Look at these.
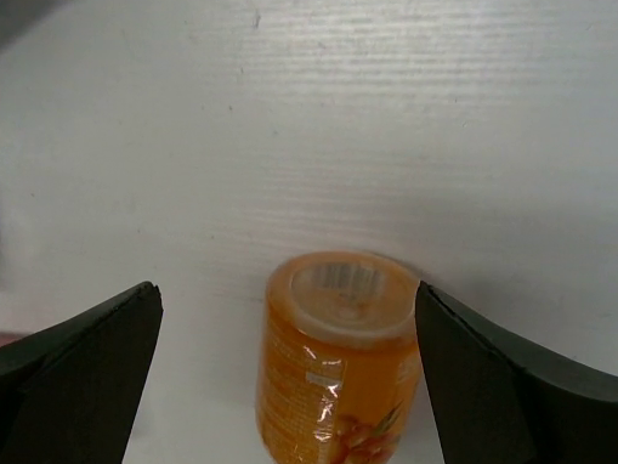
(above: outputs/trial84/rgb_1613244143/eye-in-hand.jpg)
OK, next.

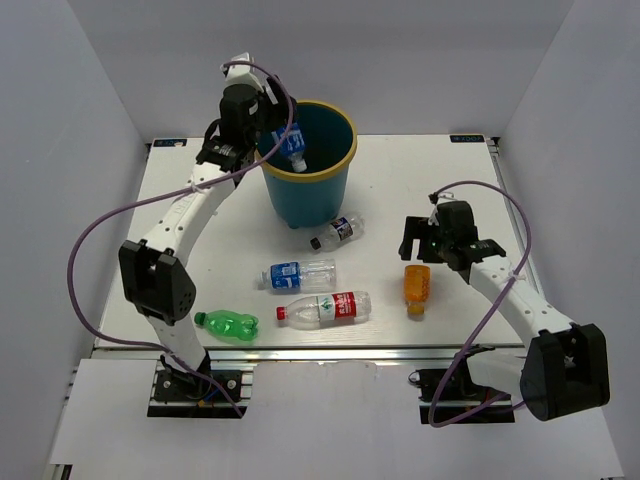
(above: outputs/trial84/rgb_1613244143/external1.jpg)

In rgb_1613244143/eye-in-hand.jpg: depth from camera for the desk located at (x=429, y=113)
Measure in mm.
200
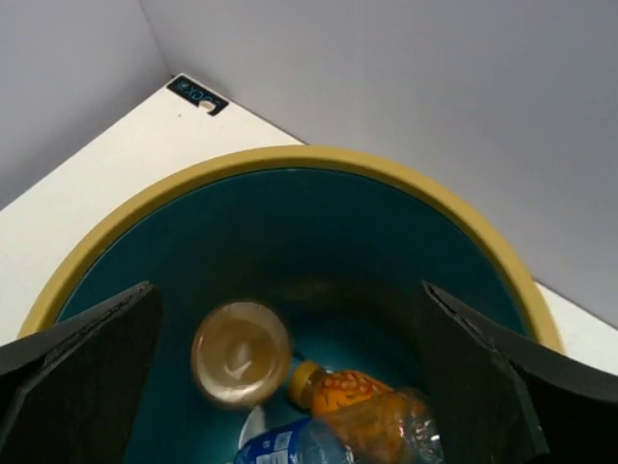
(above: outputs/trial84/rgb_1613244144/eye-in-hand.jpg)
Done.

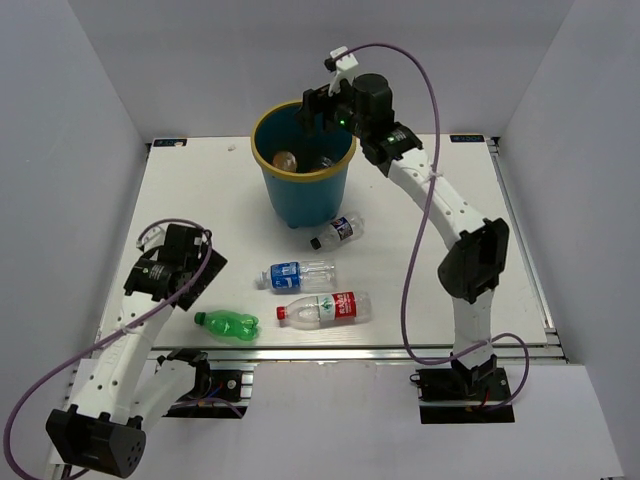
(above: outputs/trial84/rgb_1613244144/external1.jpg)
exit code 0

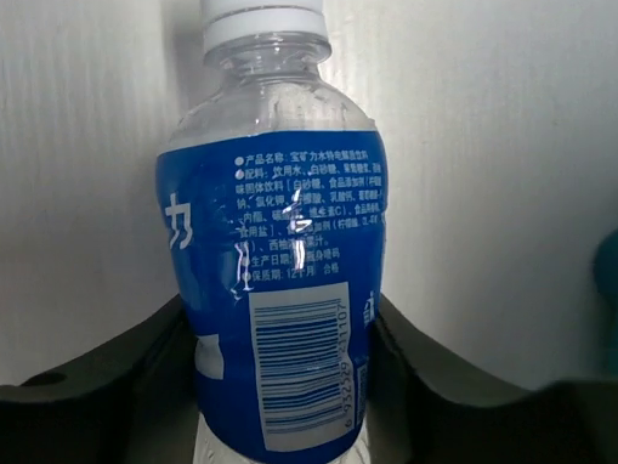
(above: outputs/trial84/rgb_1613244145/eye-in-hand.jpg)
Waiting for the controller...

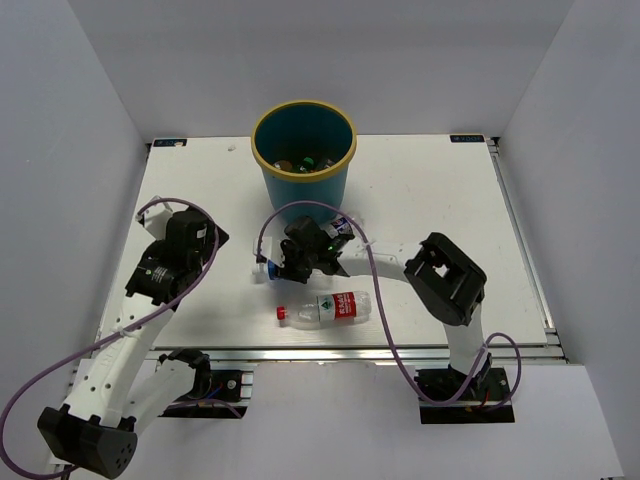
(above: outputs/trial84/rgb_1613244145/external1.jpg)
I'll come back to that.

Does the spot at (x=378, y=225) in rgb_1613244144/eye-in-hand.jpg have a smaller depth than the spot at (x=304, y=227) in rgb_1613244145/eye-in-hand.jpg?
No.
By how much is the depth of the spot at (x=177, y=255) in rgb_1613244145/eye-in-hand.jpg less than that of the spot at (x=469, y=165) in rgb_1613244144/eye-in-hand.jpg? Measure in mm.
356
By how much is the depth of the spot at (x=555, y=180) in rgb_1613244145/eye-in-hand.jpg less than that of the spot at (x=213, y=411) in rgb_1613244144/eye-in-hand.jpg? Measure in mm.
214
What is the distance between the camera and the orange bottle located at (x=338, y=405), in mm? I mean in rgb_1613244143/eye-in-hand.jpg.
162
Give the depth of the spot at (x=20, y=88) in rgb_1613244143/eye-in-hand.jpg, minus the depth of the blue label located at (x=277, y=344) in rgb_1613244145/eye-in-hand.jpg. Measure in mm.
144
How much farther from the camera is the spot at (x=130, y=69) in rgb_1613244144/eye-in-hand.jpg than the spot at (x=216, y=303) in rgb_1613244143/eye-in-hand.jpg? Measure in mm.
476
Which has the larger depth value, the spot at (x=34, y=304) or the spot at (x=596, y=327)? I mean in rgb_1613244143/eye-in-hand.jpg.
spot at (x=34, y=304)
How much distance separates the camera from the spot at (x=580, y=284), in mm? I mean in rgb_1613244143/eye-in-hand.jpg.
199
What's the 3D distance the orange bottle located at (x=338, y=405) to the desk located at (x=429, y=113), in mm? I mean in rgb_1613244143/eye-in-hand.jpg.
122
